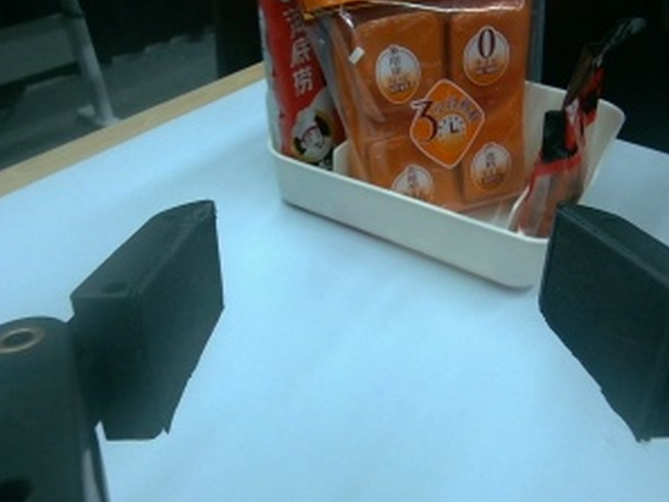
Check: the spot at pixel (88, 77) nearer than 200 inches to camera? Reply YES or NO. YES
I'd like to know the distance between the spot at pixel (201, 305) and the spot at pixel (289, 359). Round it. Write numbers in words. eight inches
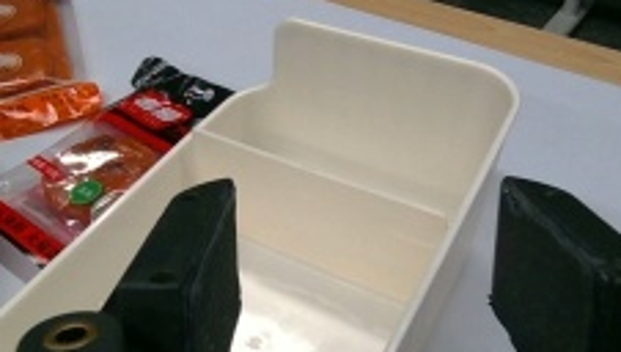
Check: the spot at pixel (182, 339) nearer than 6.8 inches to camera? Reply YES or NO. YES
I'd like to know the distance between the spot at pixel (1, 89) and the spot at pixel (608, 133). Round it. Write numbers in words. fifteen inches
